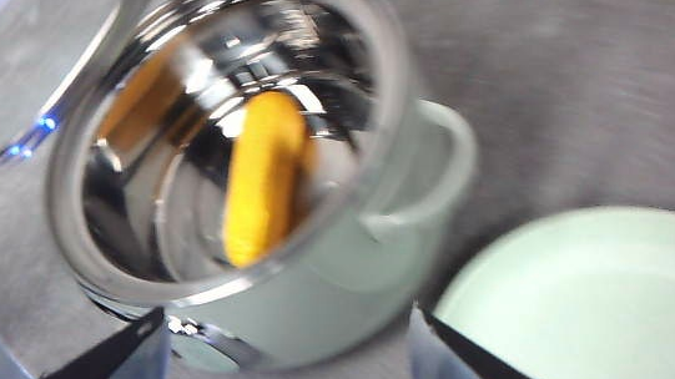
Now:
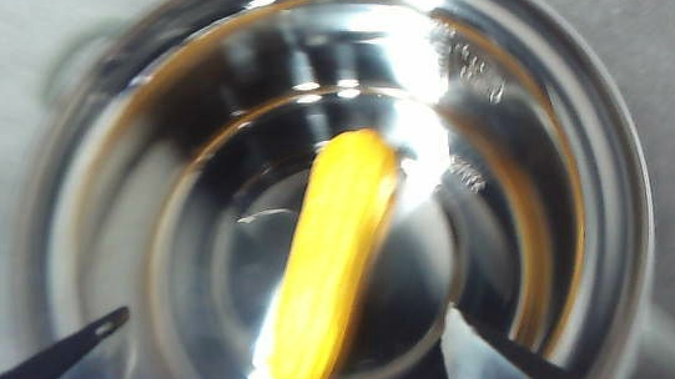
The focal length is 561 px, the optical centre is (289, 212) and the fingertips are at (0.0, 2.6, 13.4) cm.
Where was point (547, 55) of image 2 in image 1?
out of view
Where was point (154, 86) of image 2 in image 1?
[133, 90]
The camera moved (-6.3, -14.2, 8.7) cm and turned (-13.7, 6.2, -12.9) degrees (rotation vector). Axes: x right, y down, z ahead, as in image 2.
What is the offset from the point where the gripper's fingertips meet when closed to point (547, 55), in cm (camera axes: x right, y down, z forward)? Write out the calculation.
Same point in image 1: out of view, so can't triangulate
Depth ≈ 21.8 cm
Right of the camera = (x - centre x) × depth / focal length = (547 - 289) × 21.8 / 561 = 10.0 cm
Down from the camera = (y - centre y) × depth / focal length = (55 - 212) × 21.8 / 561 = -6.1 cm
Offset = (right, down, depth) - fingertips = (10.0, -6.1, 21.8) - (0.0, 2.6, 13.4) = (10.0, -8.7, 8.4) cm
Between the fingers? no
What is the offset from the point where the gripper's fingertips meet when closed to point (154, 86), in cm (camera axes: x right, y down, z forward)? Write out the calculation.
Same point in image 1: (133, 90)
Lens distortion: small
Without the rotation = (133, 90) rotated by (13.7, -6.2, 12.9) degrees = (99, -113)
Shift in y = -113 - 86 = -199 px
Pixels from centre = -113 - 212 = -325 px
Depth = (focal length × move down - pixels from centre × move ahead) / shift = (561 × (-14.2) - (-325) × 8.7) / (-199) = (-7966.2 - (-2827.5)) / (-199) = -5138.7 / (-199) = 25.8 cm
Right of the camera = (x - centre x) × depth / focal length = (154 - 289) × 25.8 / 561 = -6.2 cm
Down from the camera = (y - centre y) × depth / focal length = (86 - 212) × 25.8 / 561 = -5.8 cm
Offset = (right, down, depth) - fingertips = (-6.2, -5.8, 25.8) - (0.0, 2.6, 13.4) = (-6.2, -8.4, 12.4) cm
Between the fingers? no
